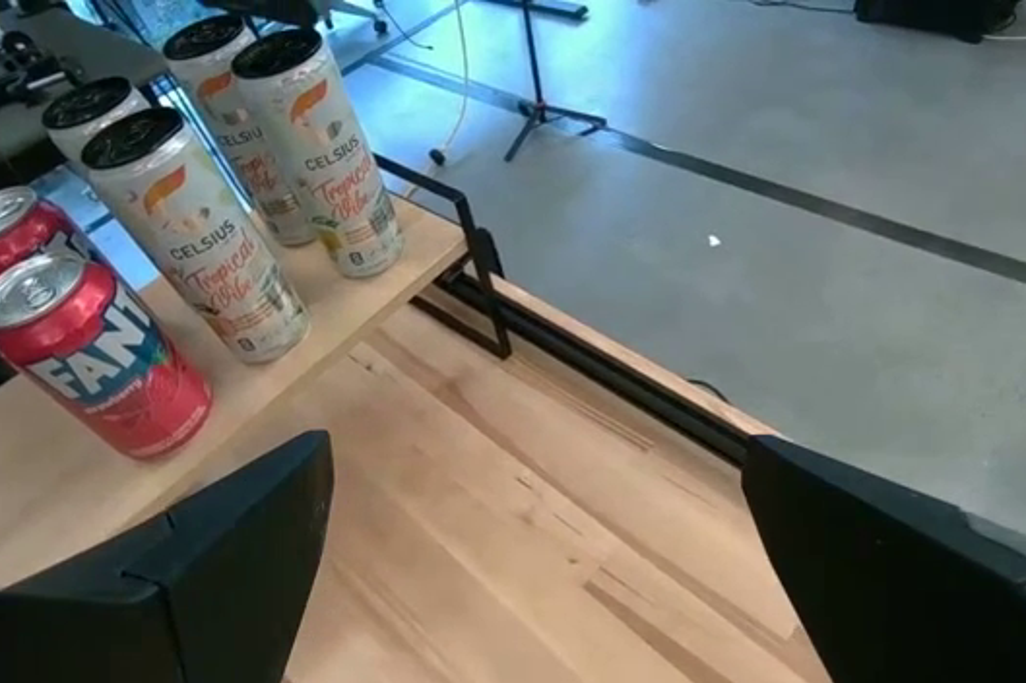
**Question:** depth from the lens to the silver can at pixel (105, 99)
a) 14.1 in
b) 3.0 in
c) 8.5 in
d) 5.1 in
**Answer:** a)

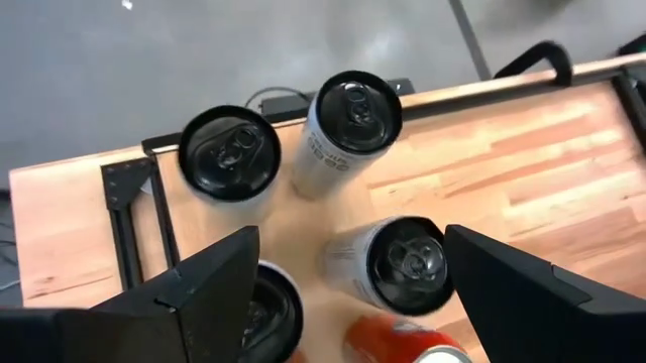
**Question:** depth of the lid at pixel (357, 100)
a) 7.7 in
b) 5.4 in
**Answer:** a)

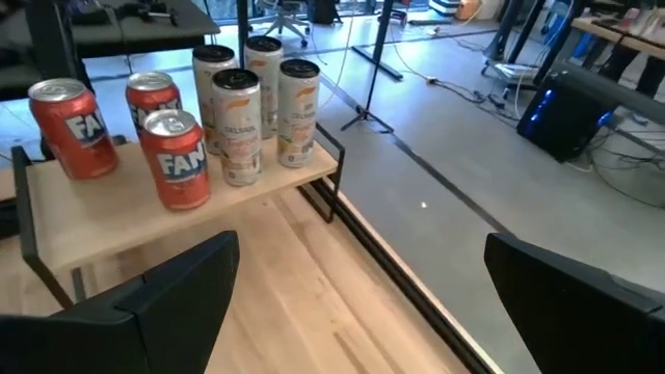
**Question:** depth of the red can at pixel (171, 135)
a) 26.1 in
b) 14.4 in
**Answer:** b)

